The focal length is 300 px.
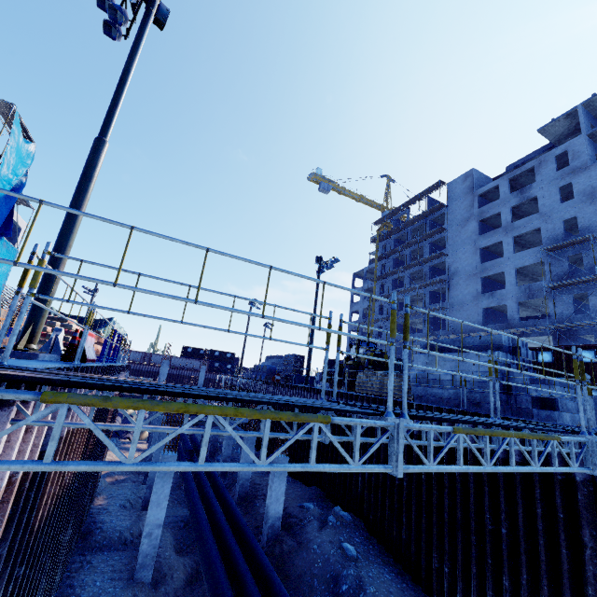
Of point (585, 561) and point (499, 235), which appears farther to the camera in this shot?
point (499, 235)

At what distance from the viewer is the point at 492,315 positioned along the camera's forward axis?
37688mm

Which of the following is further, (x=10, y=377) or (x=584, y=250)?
(x=584, y=250)

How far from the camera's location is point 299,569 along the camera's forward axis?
1166 cm

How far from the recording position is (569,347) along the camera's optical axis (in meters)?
21.4

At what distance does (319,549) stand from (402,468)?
40.8 ft

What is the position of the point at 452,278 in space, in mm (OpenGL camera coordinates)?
(21366, 2776, -41312)

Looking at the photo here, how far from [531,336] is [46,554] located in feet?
126

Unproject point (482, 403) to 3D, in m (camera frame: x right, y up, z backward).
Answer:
(6.84, -3.89, -11.08)

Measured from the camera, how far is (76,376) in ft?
8.70

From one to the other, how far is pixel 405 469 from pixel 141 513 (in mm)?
17546

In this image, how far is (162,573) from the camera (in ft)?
39.0

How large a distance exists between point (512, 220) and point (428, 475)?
3566 cm

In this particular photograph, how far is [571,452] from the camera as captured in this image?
14.9ft

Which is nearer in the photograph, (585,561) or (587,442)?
(587,442)

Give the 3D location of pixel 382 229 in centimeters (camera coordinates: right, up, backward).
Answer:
(2181, 1796, -7712)

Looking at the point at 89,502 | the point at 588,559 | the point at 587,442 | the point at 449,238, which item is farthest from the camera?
the point at 449,238

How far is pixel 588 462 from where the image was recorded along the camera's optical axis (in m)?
4.70

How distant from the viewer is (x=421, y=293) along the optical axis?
45688 mm

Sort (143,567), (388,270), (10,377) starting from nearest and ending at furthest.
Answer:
(10,377)
(143,567)
(388,270)

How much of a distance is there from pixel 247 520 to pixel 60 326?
1329 centimetres

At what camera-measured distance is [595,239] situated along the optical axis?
91.7 feet

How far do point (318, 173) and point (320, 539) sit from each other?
70.2 m
